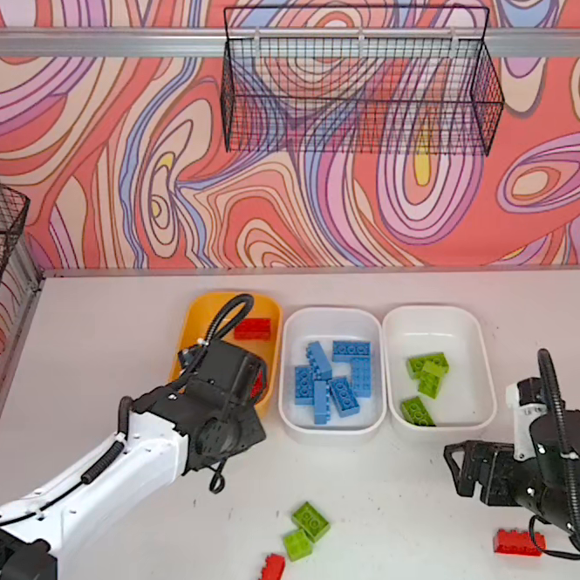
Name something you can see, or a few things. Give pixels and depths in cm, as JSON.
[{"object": "extra blue lego in bin", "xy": [363, 369], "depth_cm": 107.8}, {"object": "blue lego upper pair", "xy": [319, 360], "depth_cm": 107.8}, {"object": "blue lego mid right", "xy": [341, 351], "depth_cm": 108.8}, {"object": "blue lego left cluster", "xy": [303, 378], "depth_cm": 105.0}, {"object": "red lego", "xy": [269, 578], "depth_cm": 83.8}]
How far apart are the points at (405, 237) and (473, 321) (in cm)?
24.7
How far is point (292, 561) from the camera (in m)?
0.88
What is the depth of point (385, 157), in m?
1.12
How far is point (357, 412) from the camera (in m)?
1.03
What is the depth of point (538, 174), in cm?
114.6
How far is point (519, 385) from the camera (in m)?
0.74
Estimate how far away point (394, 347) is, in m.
1.11
